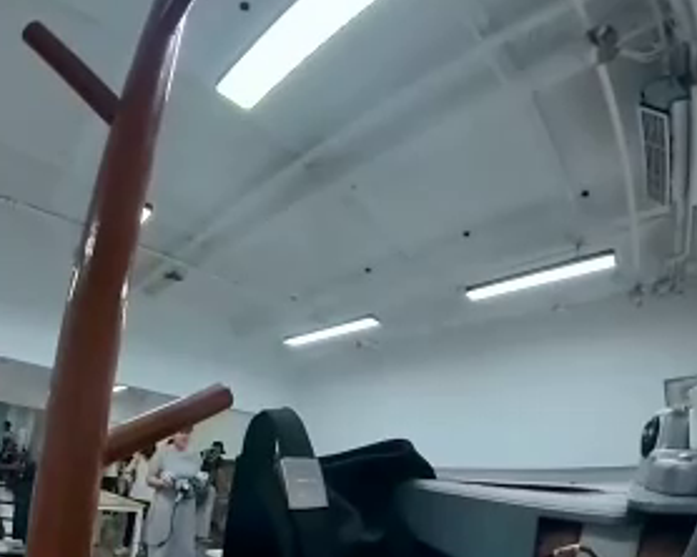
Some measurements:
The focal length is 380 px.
**The stand at <109, 327> — depth (feet)? Digits only.**
0.5

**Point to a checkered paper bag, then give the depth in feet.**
Not visible.

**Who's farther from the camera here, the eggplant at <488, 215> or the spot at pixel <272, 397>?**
No eggplant visible.

